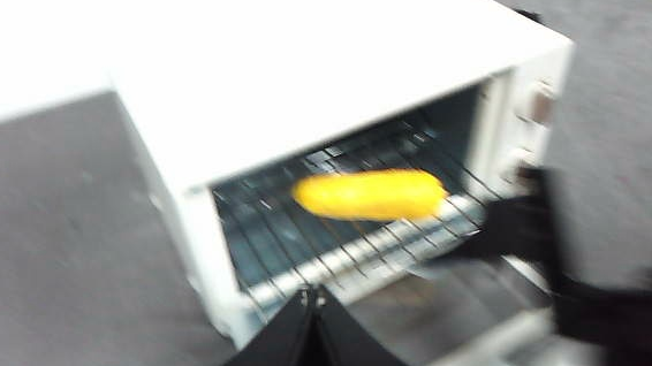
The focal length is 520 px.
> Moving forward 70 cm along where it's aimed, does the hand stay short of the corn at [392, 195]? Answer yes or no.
No.
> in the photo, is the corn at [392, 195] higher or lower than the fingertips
Higher.
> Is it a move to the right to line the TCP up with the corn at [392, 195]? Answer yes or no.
Yes.
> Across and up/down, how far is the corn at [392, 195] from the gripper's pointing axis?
Right by 6.8 cm, down by 8.8 cm.
